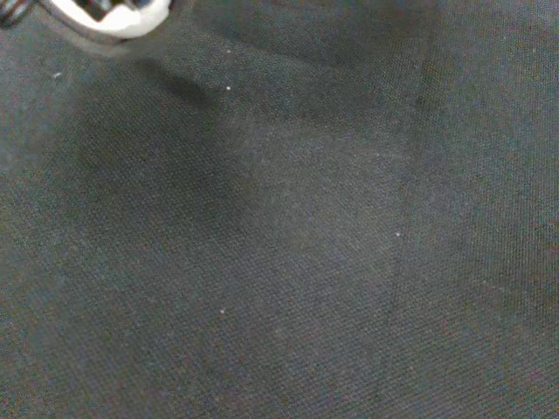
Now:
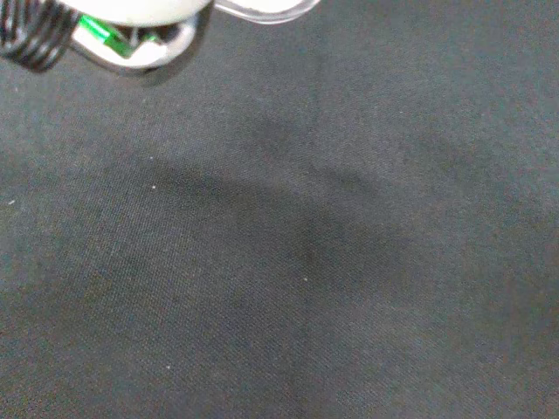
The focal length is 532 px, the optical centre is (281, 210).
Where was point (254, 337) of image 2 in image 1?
[327, 292]
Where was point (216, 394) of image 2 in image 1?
[275, 352]
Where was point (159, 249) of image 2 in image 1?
[225, 164]
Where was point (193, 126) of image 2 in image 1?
[282, 21]
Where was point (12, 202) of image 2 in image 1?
[57, 74]
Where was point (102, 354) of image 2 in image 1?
[145, 279]
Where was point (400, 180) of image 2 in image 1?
[524, 132]
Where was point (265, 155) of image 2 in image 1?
[365, 73]
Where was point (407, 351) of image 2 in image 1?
[510, 342]
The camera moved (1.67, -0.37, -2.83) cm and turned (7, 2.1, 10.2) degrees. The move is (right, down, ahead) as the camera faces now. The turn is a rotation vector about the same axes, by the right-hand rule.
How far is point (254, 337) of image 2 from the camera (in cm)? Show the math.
Match in image 1: (327, 292)
Lens distortion: small
Without the rotation = (327, 292) rotated by (-7, -2.1, -10.2) degrees = (328, 351)
Shift in x = 328 - 254 = 74 px
Pixels from centre = 328 - 281 = 47 px
Depth = (focal length * move right - pixels from centre * move ahead) / shift = (532 * 1.67 - 47 * (-2.83)) / 74 = (888.44 - (-133.01)) / 74 = 1021.45 / 74 = 13.8 cm
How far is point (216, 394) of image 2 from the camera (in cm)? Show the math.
Match in image 1: (275, 352)
Lens distortion: small
Without the rotation = (275, 352) rotated by (-7, -2.1, -10.2) degrees = (287, 425)
Shift in x = 287 - 216 = 71 px
Pixels from centre = 287 - 281 = 6 px
Depth = (focal length * move right - pixels from centre * move ahead) / shift = (532 * 1.67 - 6 * (-2.83)) / 71 = (888.44 - (-16.98)) / 71 = 905.42 / 71 = 12.8 cm
